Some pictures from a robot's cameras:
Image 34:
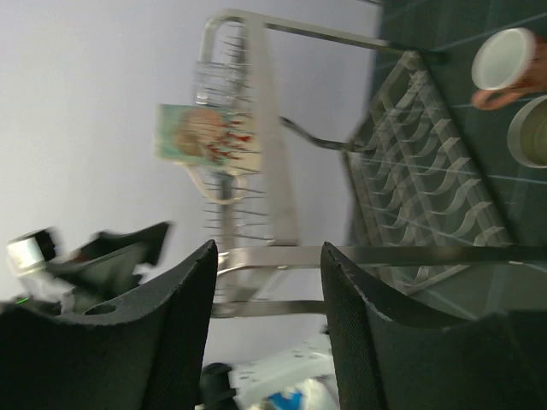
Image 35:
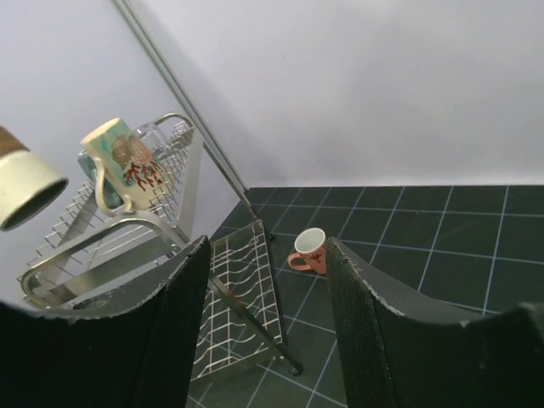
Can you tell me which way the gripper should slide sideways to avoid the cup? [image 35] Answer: right
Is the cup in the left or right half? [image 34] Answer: right
